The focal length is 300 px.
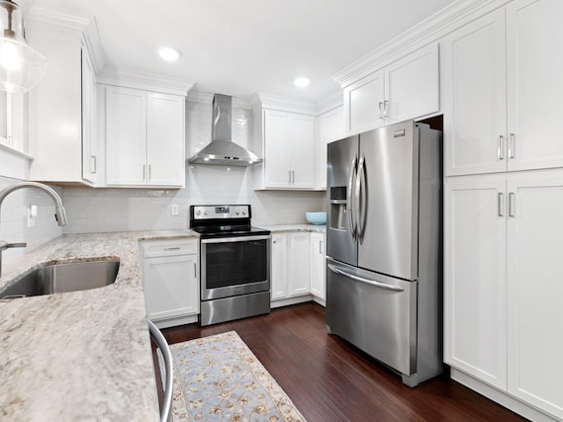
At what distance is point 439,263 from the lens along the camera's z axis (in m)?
2.09

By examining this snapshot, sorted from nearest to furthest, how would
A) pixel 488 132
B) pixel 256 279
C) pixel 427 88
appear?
pixel 488 132
pixel 427 88
pixel 256 279

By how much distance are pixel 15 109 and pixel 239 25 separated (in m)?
1.53

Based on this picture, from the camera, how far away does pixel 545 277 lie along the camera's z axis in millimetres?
1583

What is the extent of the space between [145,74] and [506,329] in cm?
341

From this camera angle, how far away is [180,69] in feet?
9.20

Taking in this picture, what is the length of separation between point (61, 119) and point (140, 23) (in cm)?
85

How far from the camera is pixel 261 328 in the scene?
287cm

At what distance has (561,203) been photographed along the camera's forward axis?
1528 millimetres

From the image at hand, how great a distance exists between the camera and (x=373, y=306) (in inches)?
87.3

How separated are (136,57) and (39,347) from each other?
2589 millimetres

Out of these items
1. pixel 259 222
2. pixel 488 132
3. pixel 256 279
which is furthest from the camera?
pixel 259 222

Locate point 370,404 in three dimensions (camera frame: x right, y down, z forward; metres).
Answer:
(0.53, 1.15, 1.82)

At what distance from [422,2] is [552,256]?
1632 mm

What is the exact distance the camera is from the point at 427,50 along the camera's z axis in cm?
214

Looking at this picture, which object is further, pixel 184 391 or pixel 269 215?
pixel 269 215

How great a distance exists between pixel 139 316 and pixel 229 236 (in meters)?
2.10

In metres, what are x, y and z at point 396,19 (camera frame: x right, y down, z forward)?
(0.77, -1.30, 2.08)

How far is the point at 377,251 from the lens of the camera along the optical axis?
85.4 inches

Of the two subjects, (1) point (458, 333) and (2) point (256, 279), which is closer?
(1) point (458, 333)

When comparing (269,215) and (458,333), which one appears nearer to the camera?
(458,333)

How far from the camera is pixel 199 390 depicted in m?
1.90

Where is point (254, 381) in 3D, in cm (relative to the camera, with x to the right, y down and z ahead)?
(-18, 113, 200)
